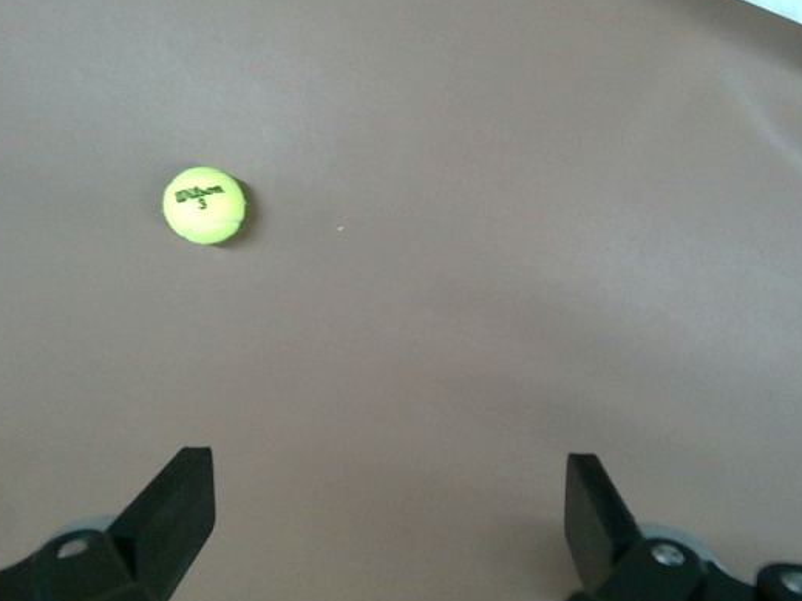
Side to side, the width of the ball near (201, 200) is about 69 mm.
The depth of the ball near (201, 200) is 514 mm.
